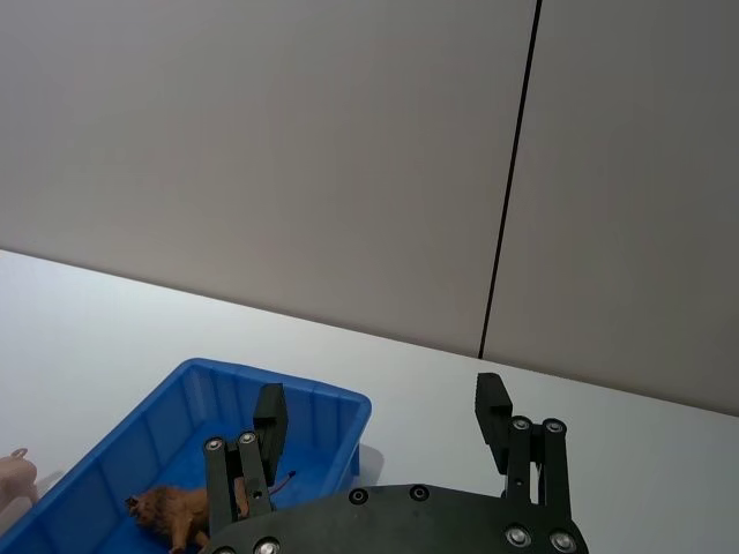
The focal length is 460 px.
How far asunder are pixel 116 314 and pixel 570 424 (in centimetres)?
55.4

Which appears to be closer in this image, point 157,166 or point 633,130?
point 633,130

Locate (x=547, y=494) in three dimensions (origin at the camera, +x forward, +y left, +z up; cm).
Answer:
(13.1, -5.2, -6.3)

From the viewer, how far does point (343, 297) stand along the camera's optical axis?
559 millimetres

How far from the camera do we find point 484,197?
451 millimetres

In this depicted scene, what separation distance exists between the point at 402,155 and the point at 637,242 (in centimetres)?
23.8

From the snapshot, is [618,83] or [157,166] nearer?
[618,83]

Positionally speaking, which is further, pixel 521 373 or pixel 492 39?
pixel 521 373

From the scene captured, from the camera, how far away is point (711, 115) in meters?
0.359

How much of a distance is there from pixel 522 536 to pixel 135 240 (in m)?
0.654

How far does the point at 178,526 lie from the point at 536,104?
0.438m

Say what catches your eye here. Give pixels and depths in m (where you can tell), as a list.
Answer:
- brown doll [174,510]: 0.320 m
- box [286,381]
- pink doll [14,476]

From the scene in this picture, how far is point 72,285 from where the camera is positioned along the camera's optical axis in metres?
0.641

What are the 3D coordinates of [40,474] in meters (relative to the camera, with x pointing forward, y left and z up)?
(0.393, 0.285, -0.172)

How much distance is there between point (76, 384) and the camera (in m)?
0.480

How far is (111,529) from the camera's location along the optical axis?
0.331 meters

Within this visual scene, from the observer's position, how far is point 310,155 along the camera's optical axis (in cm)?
49.5

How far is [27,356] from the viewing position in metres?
0.518
